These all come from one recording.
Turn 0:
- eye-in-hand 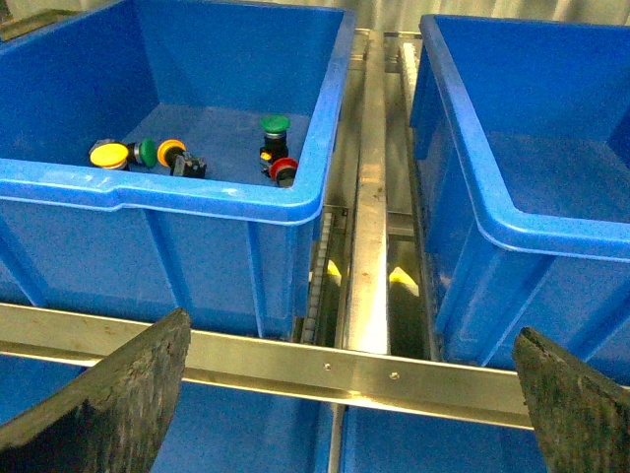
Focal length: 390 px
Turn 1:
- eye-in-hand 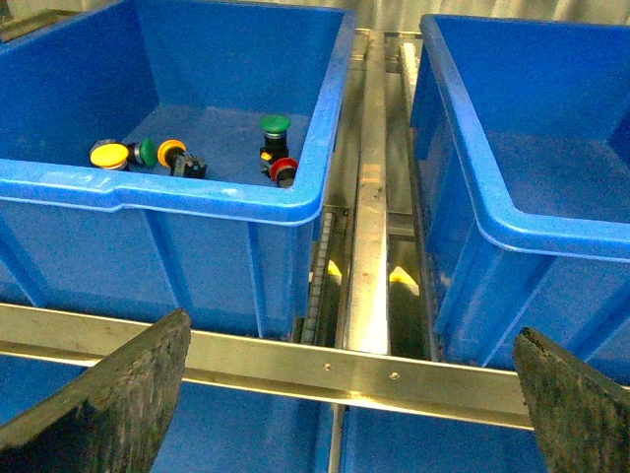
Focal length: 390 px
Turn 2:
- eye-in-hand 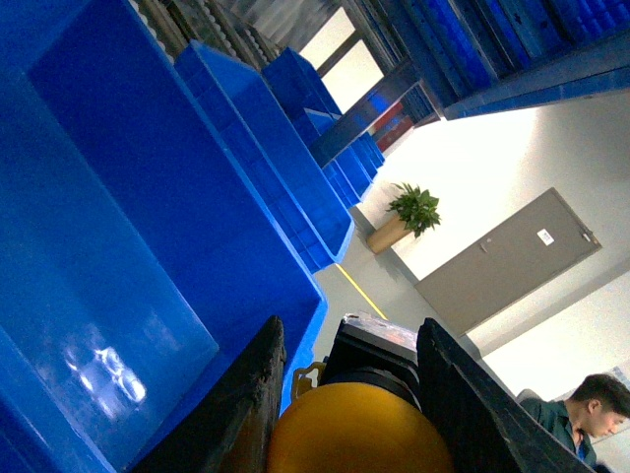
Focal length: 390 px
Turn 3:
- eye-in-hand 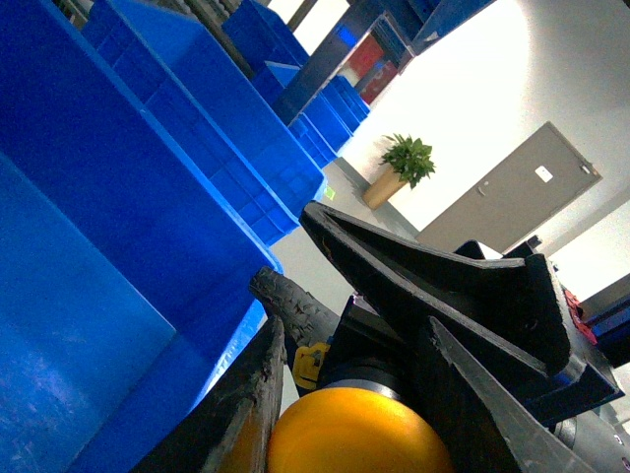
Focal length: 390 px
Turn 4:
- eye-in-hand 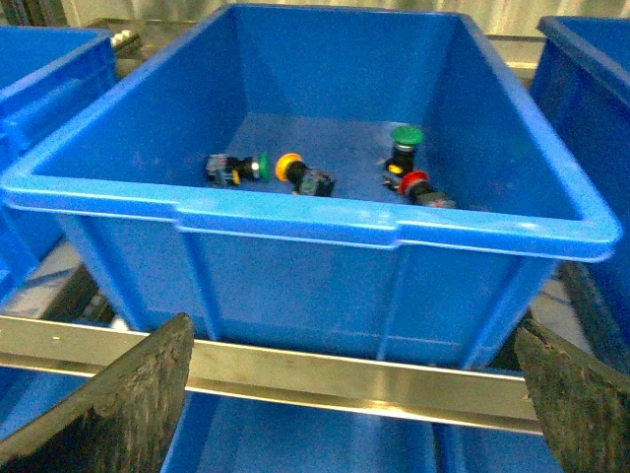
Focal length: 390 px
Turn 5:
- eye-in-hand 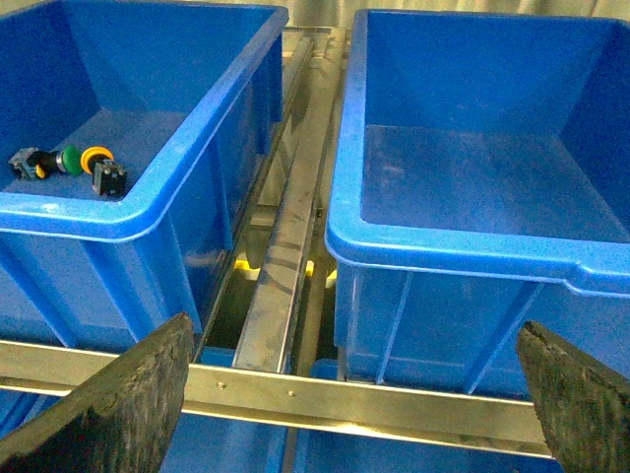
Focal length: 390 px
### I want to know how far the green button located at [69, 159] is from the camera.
Close to 50.2 cm.

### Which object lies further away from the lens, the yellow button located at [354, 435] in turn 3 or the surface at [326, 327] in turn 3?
The surface at [326, 327] in turn 3, I'd say.

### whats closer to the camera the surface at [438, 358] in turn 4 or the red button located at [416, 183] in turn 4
The nearer one is the surface at [438, 358] in turn 4.

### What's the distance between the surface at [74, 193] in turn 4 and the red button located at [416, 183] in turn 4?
They're about 36.3 cm apart.

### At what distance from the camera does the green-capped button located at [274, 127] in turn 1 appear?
Somewhere near 54.6 cm.

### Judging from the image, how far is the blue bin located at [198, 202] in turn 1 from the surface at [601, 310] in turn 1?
Close to 26.5 cm.

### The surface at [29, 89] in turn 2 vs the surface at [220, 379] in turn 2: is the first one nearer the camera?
no

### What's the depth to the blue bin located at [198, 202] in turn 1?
The blue bin located at [198, 202] in turn 1 sits about 22.5 cm away.

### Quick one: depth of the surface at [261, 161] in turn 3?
The depth is 84.4 cm.

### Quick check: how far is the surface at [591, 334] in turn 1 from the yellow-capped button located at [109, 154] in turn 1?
Somewhere around 52.0 cm.

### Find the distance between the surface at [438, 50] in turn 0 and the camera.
Roughly 43.2 cm from the viewpoint.

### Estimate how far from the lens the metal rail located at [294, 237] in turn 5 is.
Its depth is about 40.1 cm.

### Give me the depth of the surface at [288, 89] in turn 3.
94.1 cm or so.

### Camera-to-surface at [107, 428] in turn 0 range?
It's 6.6 cm away.

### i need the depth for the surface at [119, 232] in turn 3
About 45.1 cm.

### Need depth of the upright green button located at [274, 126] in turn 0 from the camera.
54.6 cm from the camera.

